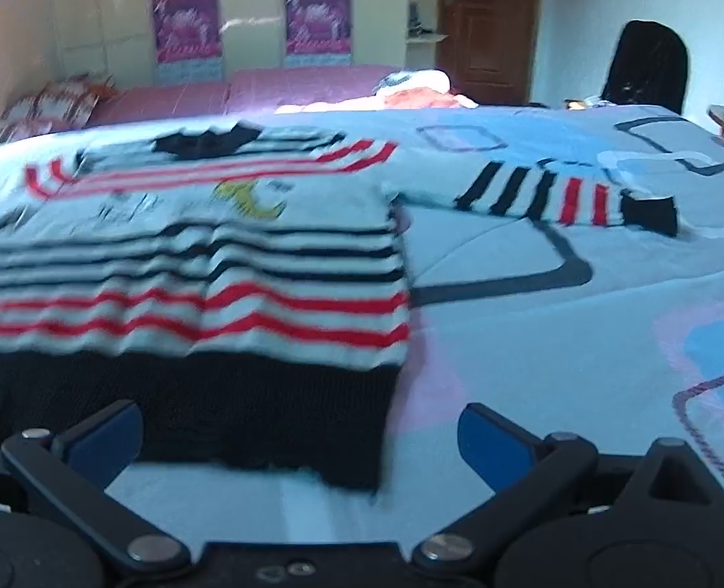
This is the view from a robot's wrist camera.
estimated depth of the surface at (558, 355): 33.4 cm.
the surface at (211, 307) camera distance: 35.7 cm.
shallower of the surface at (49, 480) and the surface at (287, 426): The surface at (49, 480).
